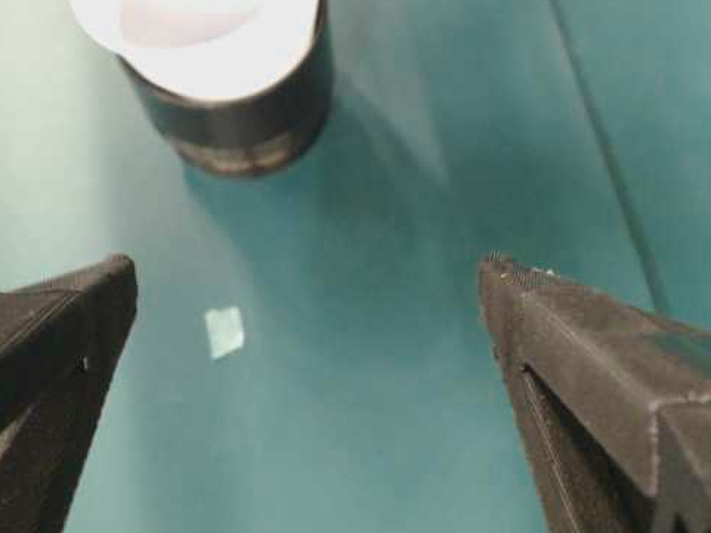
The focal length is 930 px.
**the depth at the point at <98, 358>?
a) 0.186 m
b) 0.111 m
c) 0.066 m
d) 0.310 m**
b) 0.111 m

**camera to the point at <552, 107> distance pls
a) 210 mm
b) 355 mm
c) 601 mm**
b) 355 mm

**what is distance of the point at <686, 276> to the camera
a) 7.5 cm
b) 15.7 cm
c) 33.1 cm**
c) 33.1 cm

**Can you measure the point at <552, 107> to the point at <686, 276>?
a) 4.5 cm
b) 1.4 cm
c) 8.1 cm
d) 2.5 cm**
c) 8.1 cm

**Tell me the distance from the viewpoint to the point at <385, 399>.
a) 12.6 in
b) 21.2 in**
a) 12.6 in

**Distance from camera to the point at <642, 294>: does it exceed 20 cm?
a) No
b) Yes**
b) Yes

